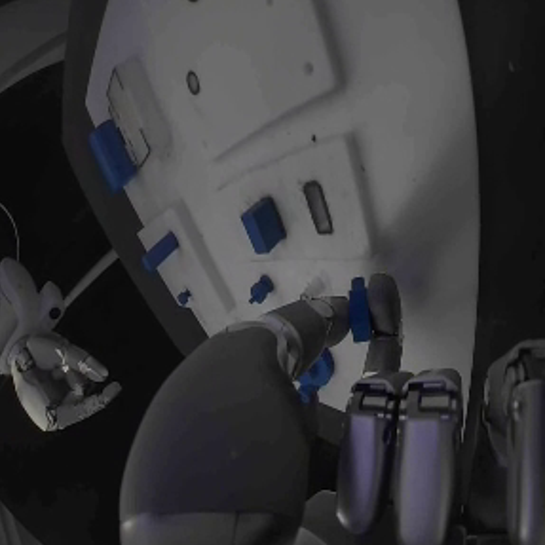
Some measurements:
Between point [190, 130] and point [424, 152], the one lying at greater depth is point [190, 130].
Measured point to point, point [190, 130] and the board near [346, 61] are 12.7cm apart.
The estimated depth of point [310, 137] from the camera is 12.9cm.
